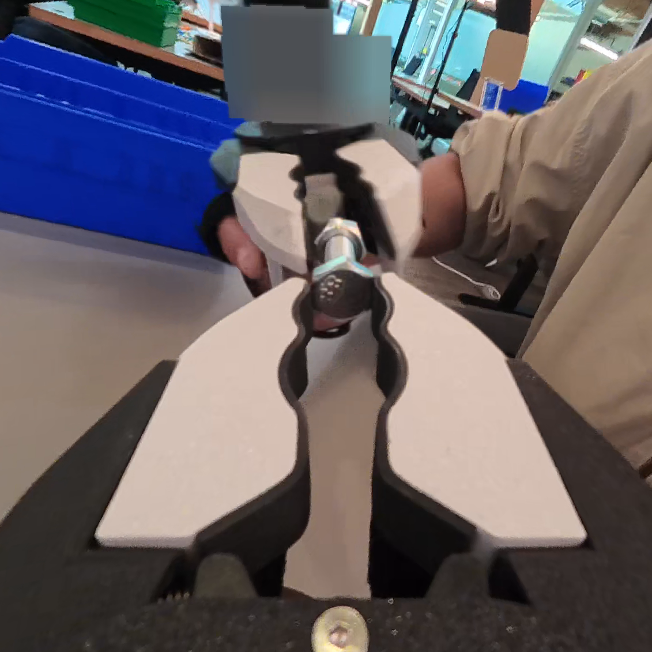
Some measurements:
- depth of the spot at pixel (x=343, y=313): 132 mm
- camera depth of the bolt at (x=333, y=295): 129 mm
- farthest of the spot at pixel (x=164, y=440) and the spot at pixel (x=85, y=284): The spot at pixel (x=85, y=284)
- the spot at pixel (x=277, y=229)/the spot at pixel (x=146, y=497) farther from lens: The spot at pixel (x=277, y=229)
